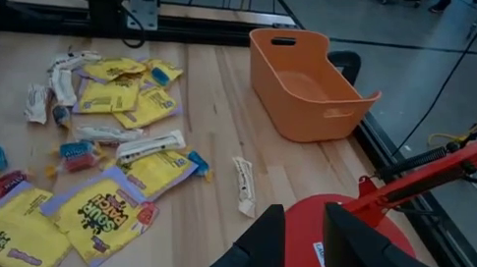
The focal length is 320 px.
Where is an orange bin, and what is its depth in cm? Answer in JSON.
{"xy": [316, 106], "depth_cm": 39.2}
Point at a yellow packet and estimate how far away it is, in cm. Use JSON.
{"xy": [12, 236], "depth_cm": 26.6}
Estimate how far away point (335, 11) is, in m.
3.629
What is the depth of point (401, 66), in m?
2.854
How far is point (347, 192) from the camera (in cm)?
39.8
